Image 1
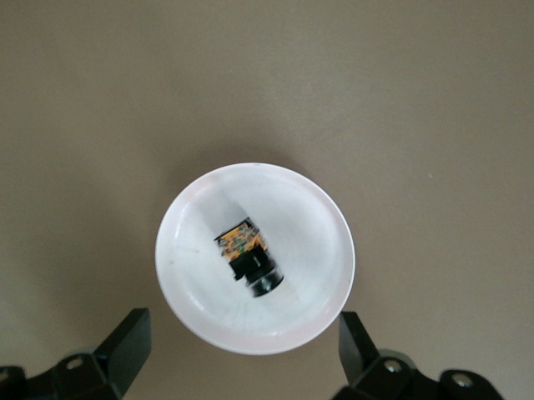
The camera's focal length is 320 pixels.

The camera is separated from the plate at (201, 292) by 12.3 inches.
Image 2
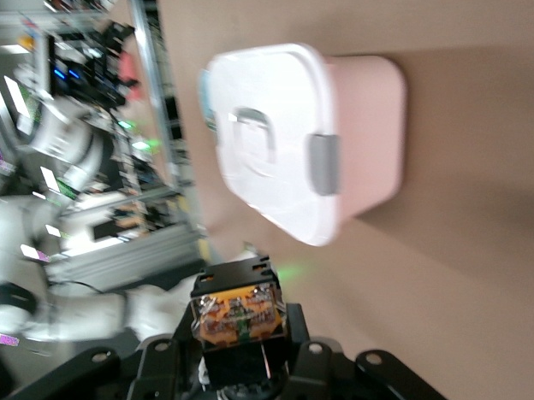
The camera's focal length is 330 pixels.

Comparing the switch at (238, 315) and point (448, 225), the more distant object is point (448, 225).
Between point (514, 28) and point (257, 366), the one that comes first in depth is point (257, 366).
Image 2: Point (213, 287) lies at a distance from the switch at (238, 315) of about 0.7 inches.
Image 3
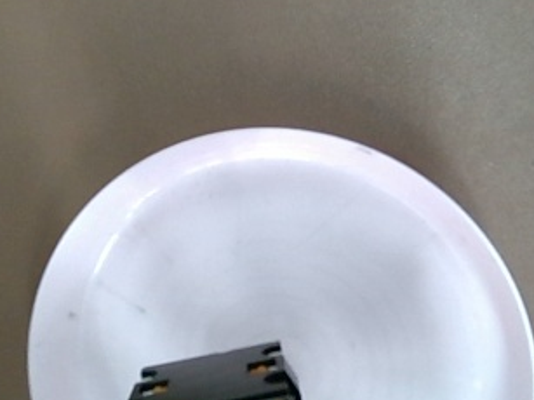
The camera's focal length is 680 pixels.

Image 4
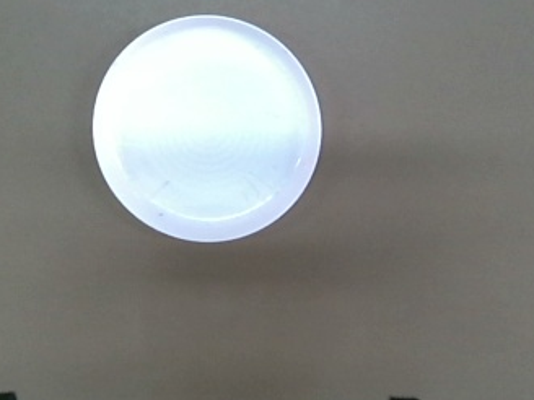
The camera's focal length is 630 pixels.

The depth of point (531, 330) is 22.4 inches.
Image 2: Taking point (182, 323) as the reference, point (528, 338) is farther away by 8.2 inches.
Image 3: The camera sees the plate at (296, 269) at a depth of 9.3 inches.
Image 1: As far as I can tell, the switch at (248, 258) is 10.9 inches from the camera.
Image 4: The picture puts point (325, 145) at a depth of 20.7 inches.
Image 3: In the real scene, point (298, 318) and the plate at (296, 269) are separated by 0.7 inches, point to point.
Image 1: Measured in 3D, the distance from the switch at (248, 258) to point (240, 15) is 8.3 inches.
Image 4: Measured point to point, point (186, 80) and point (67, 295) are 8.5 inches apart.
